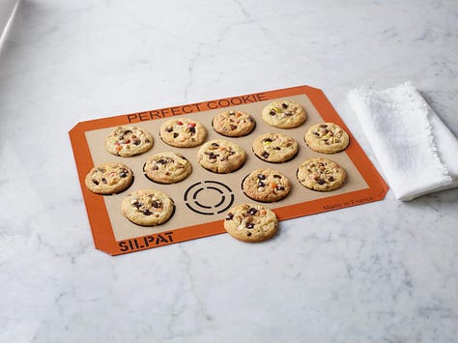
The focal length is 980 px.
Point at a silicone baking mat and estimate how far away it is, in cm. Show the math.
Position in the image: (209, 185)
Edges: (81, 187), (365, 156)
Span in pixels = √((365 - 81)² + (187 - 156)²) = 286 px
Actual span ≈ 40.3 cm
Depth = focal length · actual span / span in pixels = 980 · 40.3 / 286 = 138.1 cm
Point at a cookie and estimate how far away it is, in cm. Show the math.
Position in the image: (147, 207)
Edges: (121, 206), (174, 208)
Span in pixels = √((174 - 121)² + (208 - 206)²) = 53 px
Actual span ≈ 7.3 cm
Depth = focal length · actual span / span in pixels = 980 · 7.3 / 53 = 135.0 cm
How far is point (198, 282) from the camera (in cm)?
126.9
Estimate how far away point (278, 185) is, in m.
1.38
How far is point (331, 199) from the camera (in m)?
1.38
